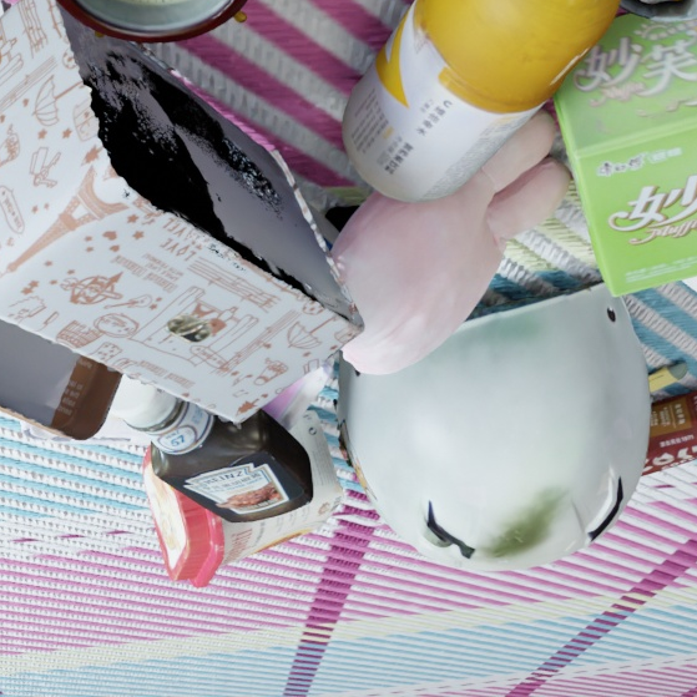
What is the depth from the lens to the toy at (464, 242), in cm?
59.4
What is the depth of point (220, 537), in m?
0.801
